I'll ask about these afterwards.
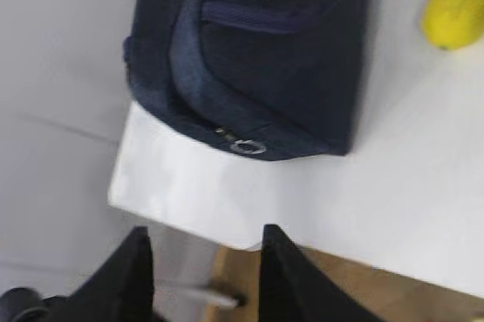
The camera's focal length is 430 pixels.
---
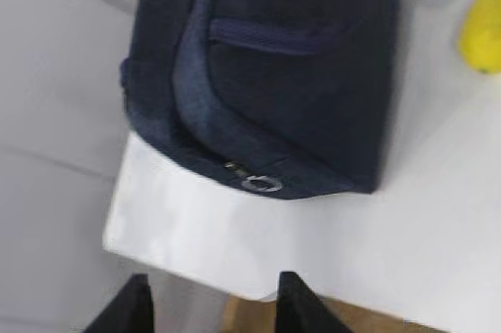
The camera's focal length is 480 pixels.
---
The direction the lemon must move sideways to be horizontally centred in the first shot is left.
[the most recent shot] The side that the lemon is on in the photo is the right.
